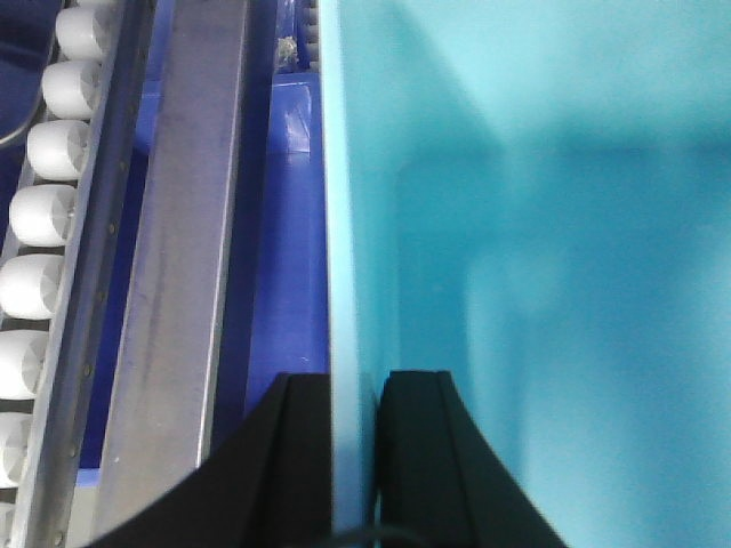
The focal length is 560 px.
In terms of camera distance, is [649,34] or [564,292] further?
[564,292]

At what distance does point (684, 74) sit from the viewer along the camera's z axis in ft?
0.627

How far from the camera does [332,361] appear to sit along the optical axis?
9.6 cm

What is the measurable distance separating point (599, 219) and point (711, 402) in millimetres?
73

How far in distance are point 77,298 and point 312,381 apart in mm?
204

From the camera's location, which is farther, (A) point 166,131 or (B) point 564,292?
(A) point 166,131

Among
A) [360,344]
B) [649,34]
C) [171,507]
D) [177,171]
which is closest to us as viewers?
[171,507]

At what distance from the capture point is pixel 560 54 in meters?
0.183

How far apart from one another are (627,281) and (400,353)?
0.283 ft

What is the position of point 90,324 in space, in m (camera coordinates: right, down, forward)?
(-0.122, 0.037, 0.276)

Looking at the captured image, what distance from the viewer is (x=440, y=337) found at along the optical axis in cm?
21.3

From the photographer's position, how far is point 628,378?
0.198 meters

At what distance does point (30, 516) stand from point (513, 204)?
23.1cm

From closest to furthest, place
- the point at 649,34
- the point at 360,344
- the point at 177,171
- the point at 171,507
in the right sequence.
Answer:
1. the point at 171,507
2. the point at 360,344
3. the point at 649,34
4. the point at 177,171

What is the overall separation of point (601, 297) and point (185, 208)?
0.164 meters

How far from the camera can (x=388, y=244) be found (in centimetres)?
20.8

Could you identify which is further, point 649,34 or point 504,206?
point 504,206

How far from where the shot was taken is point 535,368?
8.03 inches

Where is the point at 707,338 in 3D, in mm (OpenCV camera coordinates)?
(126, 31, 196)

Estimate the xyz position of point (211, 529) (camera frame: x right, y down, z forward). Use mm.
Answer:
(-16, 33, 68)

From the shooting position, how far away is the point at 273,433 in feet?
0.298

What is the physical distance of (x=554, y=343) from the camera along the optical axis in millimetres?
203

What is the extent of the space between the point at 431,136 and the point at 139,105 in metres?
0.198
